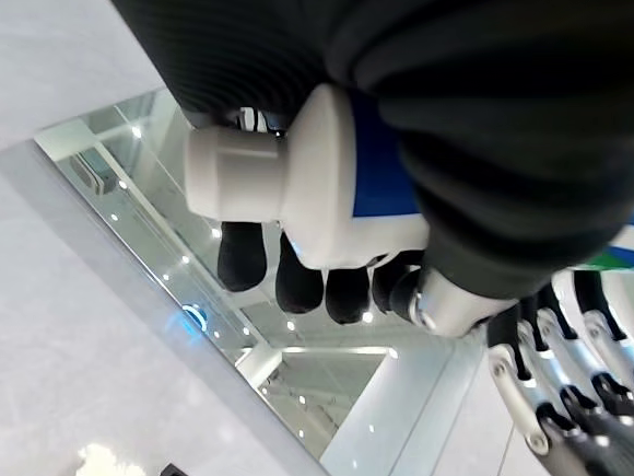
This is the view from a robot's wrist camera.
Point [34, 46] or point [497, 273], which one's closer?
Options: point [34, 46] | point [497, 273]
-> point [497, 273]
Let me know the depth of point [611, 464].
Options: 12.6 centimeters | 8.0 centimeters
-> 12.6 centimeters
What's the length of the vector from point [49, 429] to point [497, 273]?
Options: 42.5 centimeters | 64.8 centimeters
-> 42.5 centimeters
